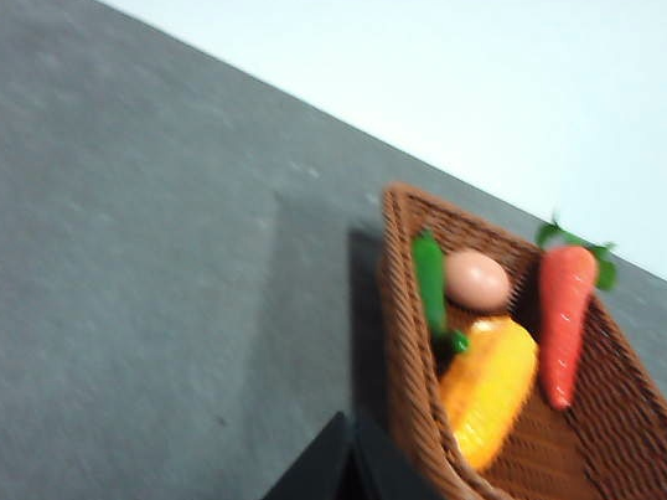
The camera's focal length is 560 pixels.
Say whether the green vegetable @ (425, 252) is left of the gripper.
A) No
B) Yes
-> A
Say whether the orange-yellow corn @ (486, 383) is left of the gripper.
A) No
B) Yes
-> A
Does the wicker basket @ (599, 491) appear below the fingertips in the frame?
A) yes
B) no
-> A
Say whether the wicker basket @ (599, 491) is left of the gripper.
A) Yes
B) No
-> B
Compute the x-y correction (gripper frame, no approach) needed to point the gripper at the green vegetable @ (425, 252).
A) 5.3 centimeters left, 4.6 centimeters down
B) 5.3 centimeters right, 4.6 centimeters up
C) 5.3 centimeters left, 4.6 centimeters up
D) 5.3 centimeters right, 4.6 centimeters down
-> D
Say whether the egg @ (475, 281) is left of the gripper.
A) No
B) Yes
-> A
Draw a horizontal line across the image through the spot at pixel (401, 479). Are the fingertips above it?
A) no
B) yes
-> B
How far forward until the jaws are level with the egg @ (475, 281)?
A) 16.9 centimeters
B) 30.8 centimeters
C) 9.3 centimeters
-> B
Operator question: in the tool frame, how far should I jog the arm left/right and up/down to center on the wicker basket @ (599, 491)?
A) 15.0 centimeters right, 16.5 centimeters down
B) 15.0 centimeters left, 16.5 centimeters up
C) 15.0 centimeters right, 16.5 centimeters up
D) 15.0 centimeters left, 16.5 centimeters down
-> A
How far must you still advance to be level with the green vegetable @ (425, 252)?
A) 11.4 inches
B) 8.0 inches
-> A
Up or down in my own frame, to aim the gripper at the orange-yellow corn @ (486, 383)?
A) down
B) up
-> A
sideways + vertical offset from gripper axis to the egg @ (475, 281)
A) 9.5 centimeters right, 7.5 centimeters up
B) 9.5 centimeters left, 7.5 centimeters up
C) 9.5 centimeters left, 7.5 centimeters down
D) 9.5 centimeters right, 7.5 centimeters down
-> D
